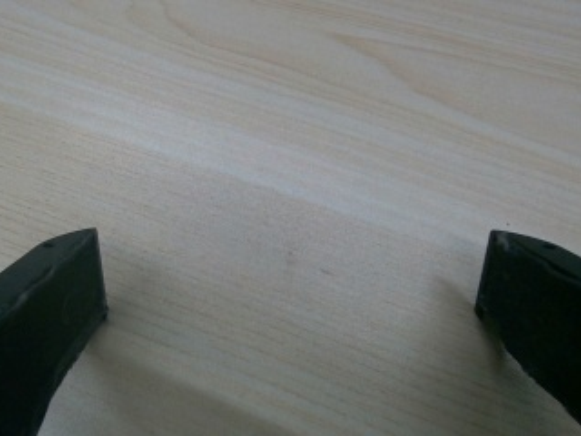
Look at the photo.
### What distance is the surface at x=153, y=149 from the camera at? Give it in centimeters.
Roughly 11.8 centimeters

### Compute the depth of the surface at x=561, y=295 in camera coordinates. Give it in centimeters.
Roughly 7.0 centimeters

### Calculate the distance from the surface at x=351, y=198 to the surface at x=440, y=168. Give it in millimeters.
Roughly 30 millimeters

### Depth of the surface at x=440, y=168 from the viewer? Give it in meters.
Roughly 0.123 meters

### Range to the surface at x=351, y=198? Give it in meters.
Roughly 0.115 meters

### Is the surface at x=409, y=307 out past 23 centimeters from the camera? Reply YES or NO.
NO

